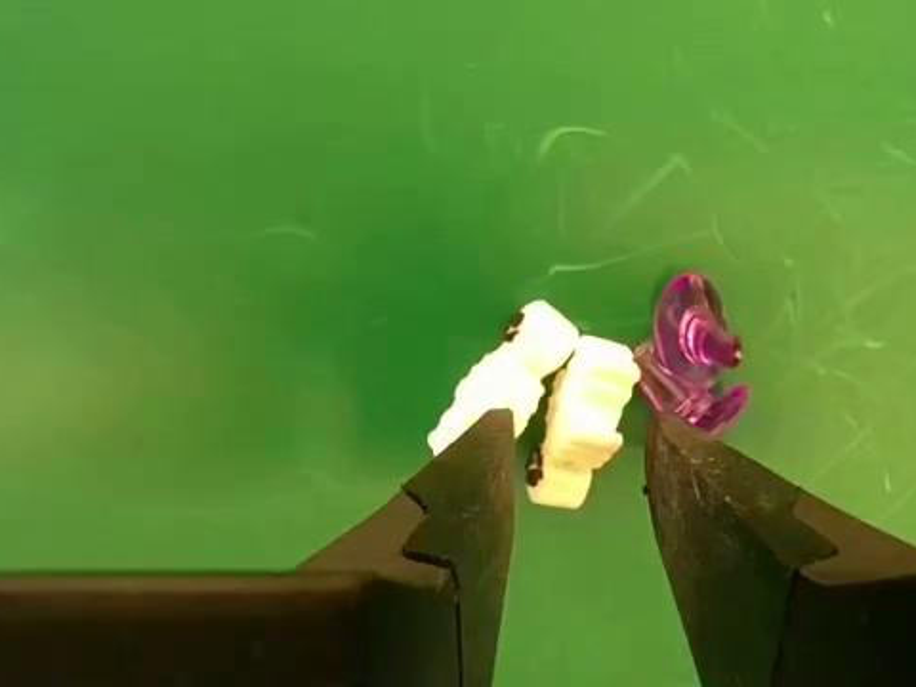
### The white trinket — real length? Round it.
4 cm

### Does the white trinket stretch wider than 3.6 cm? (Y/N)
N

